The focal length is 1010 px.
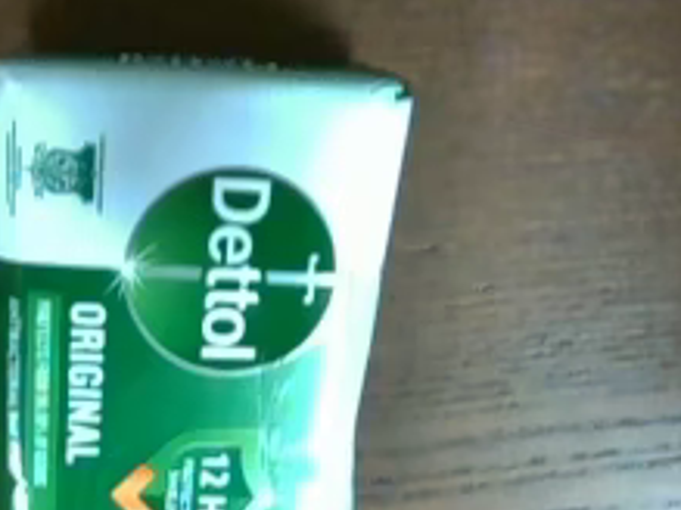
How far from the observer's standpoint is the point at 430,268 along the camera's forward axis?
165 millimetres

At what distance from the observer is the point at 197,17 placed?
0.148m

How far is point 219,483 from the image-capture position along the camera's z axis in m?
0.139

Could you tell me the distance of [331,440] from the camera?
141 millimetres

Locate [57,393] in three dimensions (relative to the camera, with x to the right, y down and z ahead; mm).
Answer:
(-38, 18, 131)

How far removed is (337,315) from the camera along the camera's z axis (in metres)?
0.135

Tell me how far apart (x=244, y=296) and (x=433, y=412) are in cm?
5.4

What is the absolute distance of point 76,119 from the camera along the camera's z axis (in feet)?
0.401

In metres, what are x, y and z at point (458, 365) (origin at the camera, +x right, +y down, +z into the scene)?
(0.019, 0.018, 0.171)

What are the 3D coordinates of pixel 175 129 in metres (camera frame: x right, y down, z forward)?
(-0.021, -0.016, 0.124)

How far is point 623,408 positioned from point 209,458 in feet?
0.250

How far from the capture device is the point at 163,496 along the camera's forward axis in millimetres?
138

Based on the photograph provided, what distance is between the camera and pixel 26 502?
0.136m

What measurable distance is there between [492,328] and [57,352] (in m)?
0.073

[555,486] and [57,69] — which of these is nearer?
[57,69]

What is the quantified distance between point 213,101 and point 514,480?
91 mm

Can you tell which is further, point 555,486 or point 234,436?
point 555,486

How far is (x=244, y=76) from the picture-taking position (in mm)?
127

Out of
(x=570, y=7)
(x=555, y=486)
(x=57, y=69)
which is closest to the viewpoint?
(x=57, y=69)

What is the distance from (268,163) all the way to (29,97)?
1.21 inches

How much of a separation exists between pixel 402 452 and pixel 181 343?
0.188 ft

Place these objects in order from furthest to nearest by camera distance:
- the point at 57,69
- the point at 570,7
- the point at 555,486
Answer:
the point at 555,486 → the point at 570,7 → the point at 57,69
